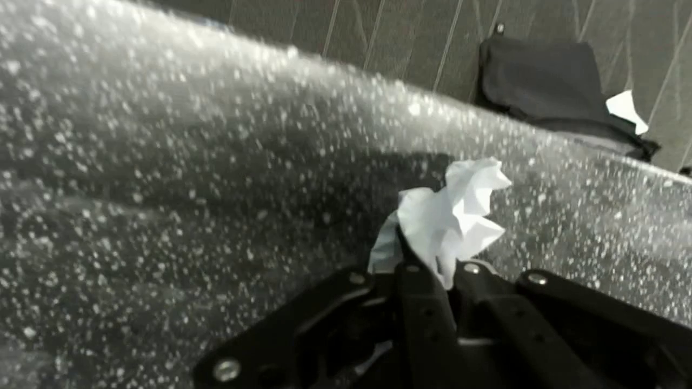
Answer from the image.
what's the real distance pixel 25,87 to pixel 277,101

8.6cm

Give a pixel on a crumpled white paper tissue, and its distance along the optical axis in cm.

454,216, 13.9cm

